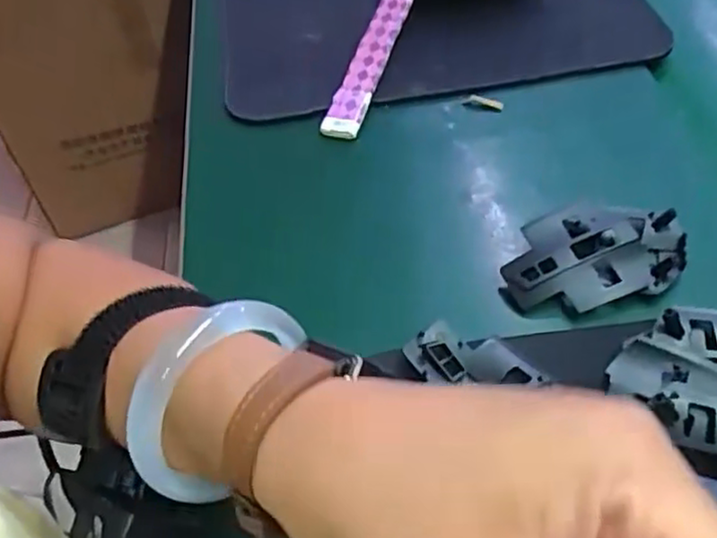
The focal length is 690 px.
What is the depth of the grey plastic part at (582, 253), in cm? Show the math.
Endpoints: (502, 280), (685, 233)
Real size ≈ 9.1 cm
Size in the image = √((685 − 502)² + (280 − 233)²) = 189 px
Depth = focal length × real size ÷ size in the image = 690 × 9.1 ÷ 189 = 33.2 cm
